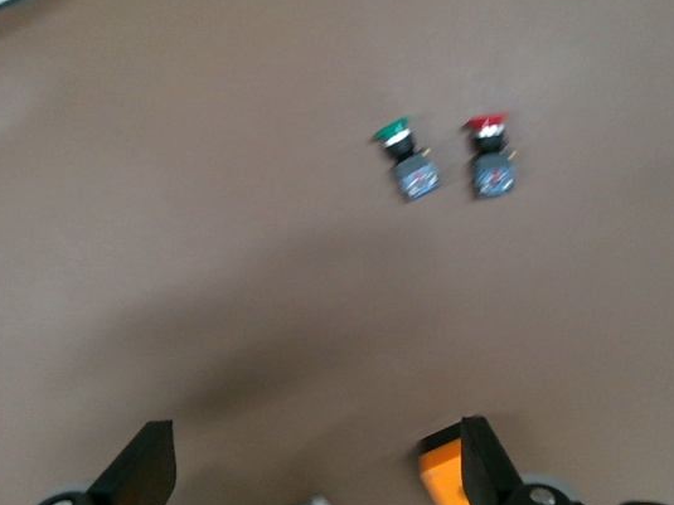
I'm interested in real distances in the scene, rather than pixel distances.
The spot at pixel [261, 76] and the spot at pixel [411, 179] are 0.19 metres apart.
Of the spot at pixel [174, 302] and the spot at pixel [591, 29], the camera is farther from the spot at pixel [174, 302].
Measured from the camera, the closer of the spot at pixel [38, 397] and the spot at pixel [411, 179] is the spot at pixel [411, 179].
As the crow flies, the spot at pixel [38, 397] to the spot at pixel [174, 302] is 0.22 metres.
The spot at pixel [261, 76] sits 0.51 metres from the camera.
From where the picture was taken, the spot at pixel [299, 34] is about 0.50 metres away.
